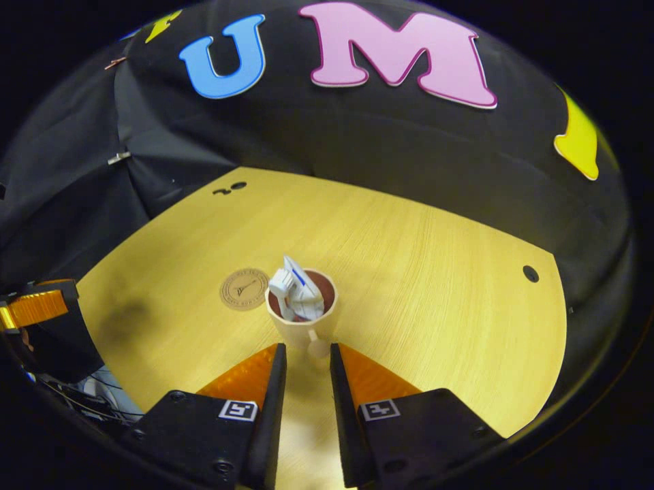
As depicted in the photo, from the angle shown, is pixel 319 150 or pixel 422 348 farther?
pixel 319 150

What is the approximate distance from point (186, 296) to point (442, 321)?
42.0 cm

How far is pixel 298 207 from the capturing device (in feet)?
1.709

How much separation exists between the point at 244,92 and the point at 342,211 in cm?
44.8

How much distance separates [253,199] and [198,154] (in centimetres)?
41.3

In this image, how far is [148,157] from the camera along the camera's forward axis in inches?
24.96

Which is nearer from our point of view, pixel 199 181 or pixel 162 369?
pixel 162 369

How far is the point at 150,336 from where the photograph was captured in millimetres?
248

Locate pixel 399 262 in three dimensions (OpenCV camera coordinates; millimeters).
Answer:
(129, 34, 377)

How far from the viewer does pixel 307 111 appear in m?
0.426

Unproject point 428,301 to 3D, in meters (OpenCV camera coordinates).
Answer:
(0.161, 0.098, 0.311)

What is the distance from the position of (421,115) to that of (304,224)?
359 millimetres

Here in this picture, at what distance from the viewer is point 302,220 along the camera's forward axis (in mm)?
478

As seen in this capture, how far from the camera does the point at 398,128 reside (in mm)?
380

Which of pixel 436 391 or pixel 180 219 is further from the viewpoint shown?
pixel 180 219

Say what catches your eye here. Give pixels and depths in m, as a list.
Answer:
- round coaster [244,288]: 0.337 m
- cup [301,325]: 0.191 m
- light wooden desktop [428,272]: 0.356 m

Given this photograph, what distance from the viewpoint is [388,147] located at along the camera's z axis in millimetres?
431

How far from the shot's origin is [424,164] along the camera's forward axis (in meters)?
0.424
